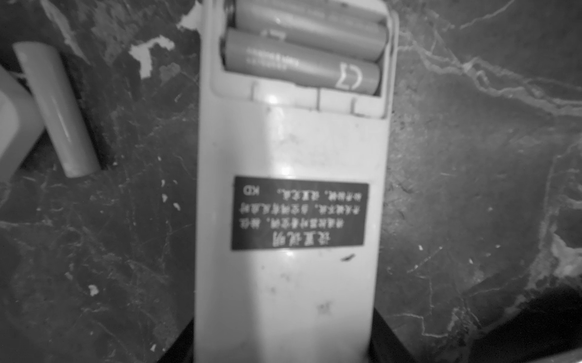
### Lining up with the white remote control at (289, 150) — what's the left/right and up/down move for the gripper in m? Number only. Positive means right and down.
0.001, -0.070

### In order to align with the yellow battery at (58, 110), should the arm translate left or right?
left

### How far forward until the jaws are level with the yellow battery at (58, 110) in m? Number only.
0.016

